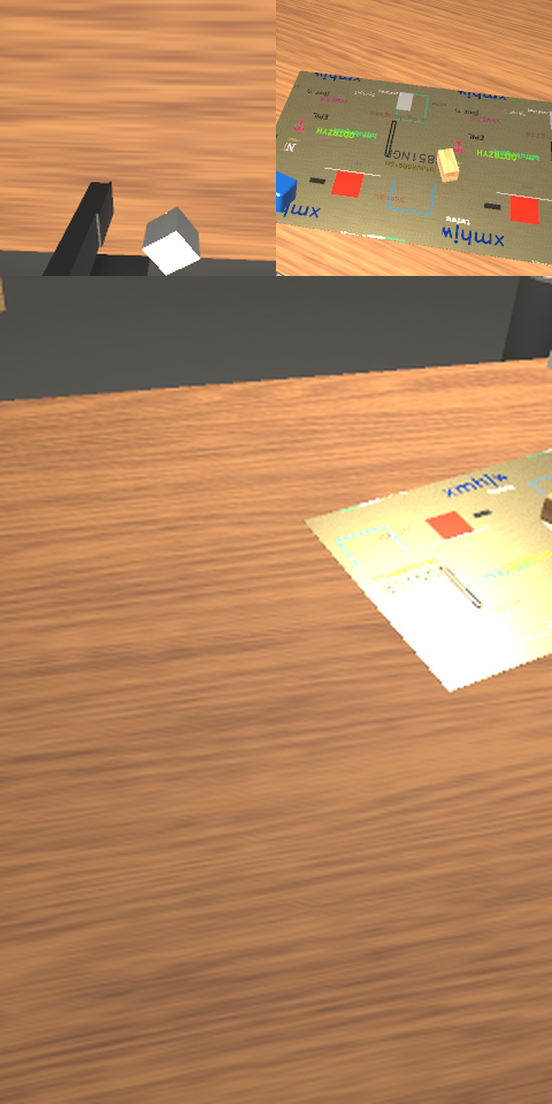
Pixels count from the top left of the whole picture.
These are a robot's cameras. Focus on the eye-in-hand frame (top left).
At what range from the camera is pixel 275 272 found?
133.0 cm

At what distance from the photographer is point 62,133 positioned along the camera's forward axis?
18.3cm

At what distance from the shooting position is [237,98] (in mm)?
161

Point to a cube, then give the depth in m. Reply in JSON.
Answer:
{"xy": [171, 242], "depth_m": 0.172}

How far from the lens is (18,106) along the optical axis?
181 millimetres

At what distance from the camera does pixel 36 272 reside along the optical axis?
5.007 feet
